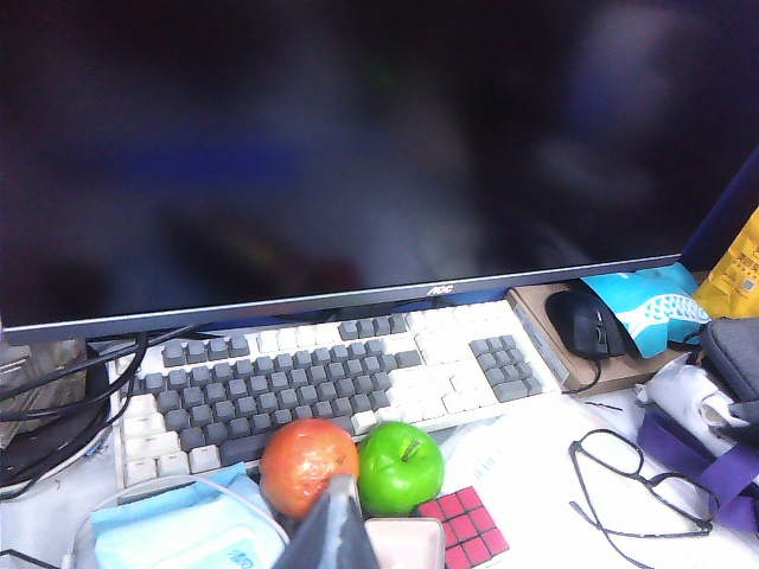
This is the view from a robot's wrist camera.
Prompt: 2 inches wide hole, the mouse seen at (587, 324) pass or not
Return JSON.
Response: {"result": false}

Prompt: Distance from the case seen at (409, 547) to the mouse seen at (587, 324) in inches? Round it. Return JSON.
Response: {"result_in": 15}

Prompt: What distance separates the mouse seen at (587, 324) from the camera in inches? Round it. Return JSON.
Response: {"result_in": 26}

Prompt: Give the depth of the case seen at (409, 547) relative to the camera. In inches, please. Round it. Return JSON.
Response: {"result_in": 15}

